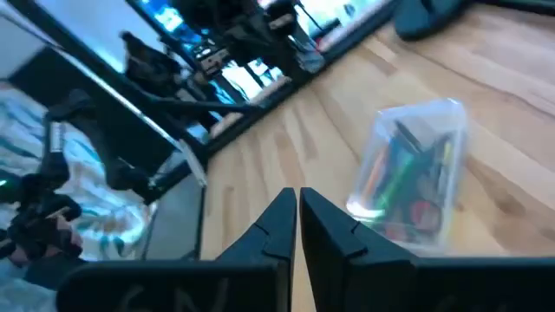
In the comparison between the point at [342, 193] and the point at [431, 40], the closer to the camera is the point at [342, 193].
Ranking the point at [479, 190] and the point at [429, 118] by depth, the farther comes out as the point at [429, 118].
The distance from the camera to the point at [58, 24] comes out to 62.6 centimeters.
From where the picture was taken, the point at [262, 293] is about 3.5 centimeters away.
